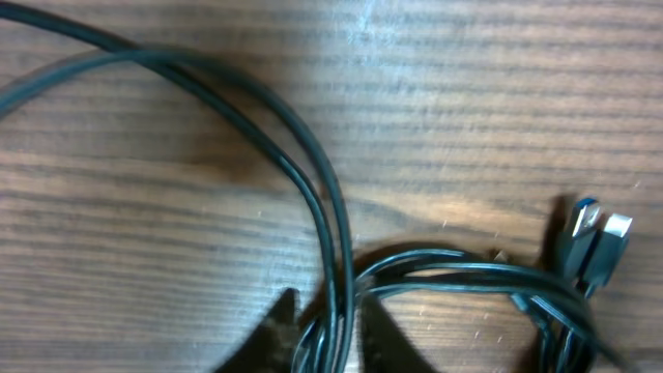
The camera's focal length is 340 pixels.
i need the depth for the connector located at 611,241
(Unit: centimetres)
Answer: 13.5
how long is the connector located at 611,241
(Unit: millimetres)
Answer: 32
